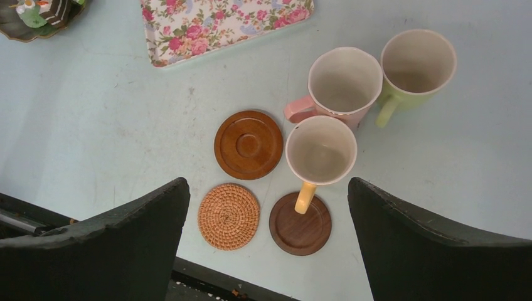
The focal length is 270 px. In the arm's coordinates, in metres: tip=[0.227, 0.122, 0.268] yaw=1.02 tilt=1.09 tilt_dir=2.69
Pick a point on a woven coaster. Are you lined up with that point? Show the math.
Woven coaster: at (228, 213)
Spot straight below the gripper: (296, 194)
Error right in the picture: about -0.113 m
Error up in the picture: about -0.025 m
Picture right, in the arm's axes = (cos(yaw), sin(yaw)) = (cos(1.02), sin(1.02)) = (0.523, 0.852)
Picture up, in the arm's axes = (-sin(yaw), cos(yaw)) = (-0.852, 0.523)
Move = error right * picture right + error up * picture up = -0.113 * (0.523, 0.852) + (-0.025) * (-0.852, 0.523) = (-0.038, -0.109) m
New position = tip + move = (0.227, 0.122) + (-0.038, -0.109) = (0.189, 0.013) m
Length of the move = sqrt((-0.038)^2 + (-0.109)^2) = 0.115 m
Lined up (within 0.02 m)? 0.115 >= 0.02, so no
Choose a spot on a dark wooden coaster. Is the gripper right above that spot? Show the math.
Dark wooden coaster: at (300, 231)
Spot straight below the gripper: (296, 194)
Error right in the picture: about -0.004 m
Error up in the picture: about -0.051 m
Picture right, in the arm's axes = (cos(yaw), sin(yaw)) = (cos(1.02), sin(1.02)) = (0.523, 0.852)
Picture up, in the arm's axes = (-sin(yaw), cos(yaw)) = (-0.852, 0.523)
Move = error right * picture right + error up * picture up = -0.004 * (0.523, 0.852) + (-0.051) * (-0.852, 0.523) = (0.041, -0.030) m
New position = tip + move = (0.227, 0.122) + (0.041, -0.030) = (0.268, 0.092) m
Length of the move = sqrt(0.041^2 + (-0.030)^2) = 0.051 m
Lined up (within 0.02 m)? 0.051 >= 0.02, so no
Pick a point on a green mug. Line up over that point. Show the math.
Green mug: at (418, 56)
Spot straight below the gripper: (296, 194)
Error right in the picture: about 0.155 m
Error up in the picture: about 0.168 m
Picture right, in the arm's axes = (cos(yaw), sin(yaw)) = (cos(1.02), sin(1.02)) = (0.523, 0.852)
Picture up, in the arm's axes = (-sin(yaw), cos(yaw)) = (-0.852, 0.523)
Move = error right * picture right + error up * picture up = 0.155 * (0.523, 0.852) + 0.168 * (-0.852, 0.523) = (-0.062, 0.220) m
New position = tip + move = (0.227, 0.122) + (-0.062, 0.220) = (0.165, 0.342) m
Length of the move = sqrt((-0.062)^2 + 0.220^2) = 0.229 m
Lined up already (within 0.02 m)? 0.229 >= 0.02, so no
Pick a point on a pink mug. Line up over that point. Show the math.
Pink mug: at (346, 71)
Spot straight below the gripper: (296, 194)
Error right in the picture: about 0.066 m
Error up in the picture: about 0.149 m
Picture right, in the arm's axes = (cos(yaw), sin(yaw)) = (cos(1.02), sin(1.02)) = (0.523, 0.852)
Picture up, in the arm's axes = (-sin(yaw), cos(yaw)) = (-0.852, 0.523)
Move = error right * picture right + error up * picture up = 0.066 * (0.523, 0.852) + 0.149 * (-0.852, 0.523) = (-0.092, 0.134) m
New position = tip + move = (0.227, 0.122) + (-0.092, 0.134) = (0.135, 0.256) m
Length of the move = sqrt((-0.092)^2 + 0.134^2) = 0.163 m
Lined up already (within 0.02 m)? 0.163 >= 0.02, so no
